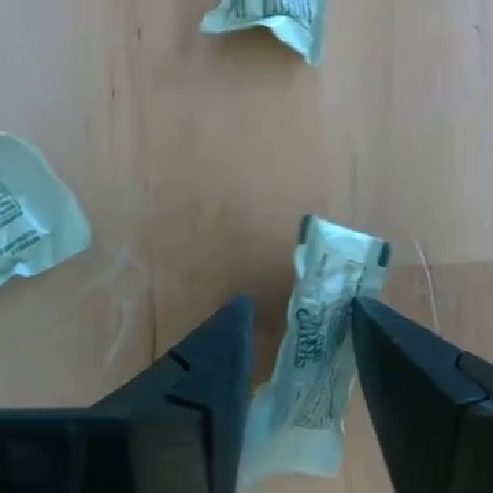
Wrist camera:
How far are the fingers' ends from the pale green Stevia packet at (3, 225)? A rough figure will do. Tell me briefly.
Around 0.07 m to the pale green Stevia packet at (3, 225).
